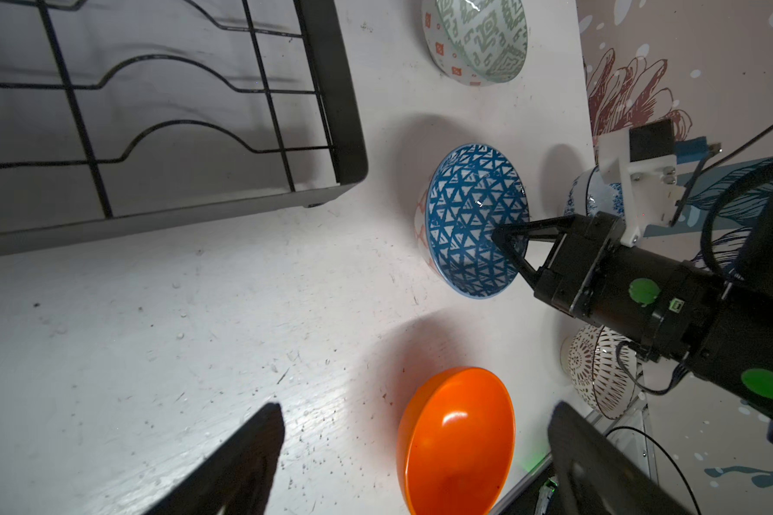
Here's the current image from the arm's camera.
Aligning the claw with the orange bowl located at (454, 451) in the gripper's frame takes 3.9 centimetres to the right and 18.8 centimetres down.
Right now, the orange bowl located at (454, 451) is 21.7 centimetres from the gripper tips.
